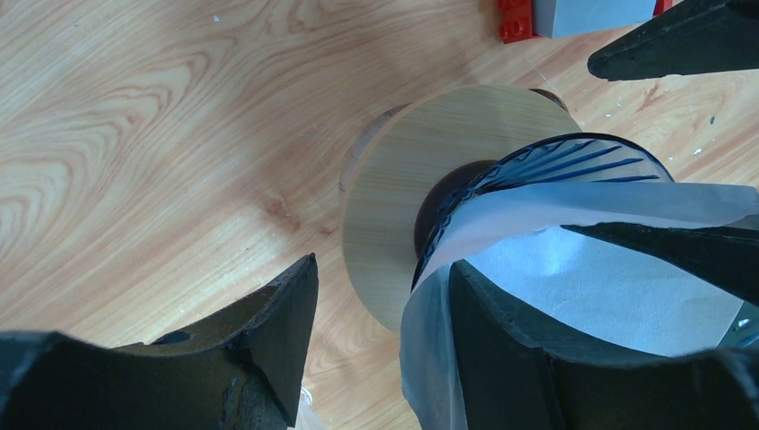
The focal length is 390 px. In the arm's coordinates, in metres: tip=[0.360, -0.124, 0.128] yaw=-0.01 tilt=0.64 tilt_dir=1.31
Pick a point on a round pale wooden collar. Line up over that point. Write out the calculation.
Round pale wooden collar: at (403, 189)
Where the gripper would land: (378, 255)
Gap right in the image ≈ 0.010 m
Gap up in the image ≈ 0.027 m
Image right, in the arm's axes = (cos(yaw), sin(yaw)) = (cos(-0.01), sin(-0.01)) = (1.000, -0.010)
Image up, in the arm's axes = (-sin(yaw), cos(yaw)) = (0.010, 1.000)
Move = gap right * image right + gap up * image up = 0.010 * (1.000, -0.010) + 0.027 * (0.010, 1.000) = (0.010, 0.027) m
New position = tip + move = (0.360, -0.124) + (0.010, 0.027) = (0.370, -0.097) m
Distance to move = sqrt(0.010^2 + 0.027^2) = 0.029 m
Already lined up (within 0.02 m)? 0.029 >= 0.02, so no
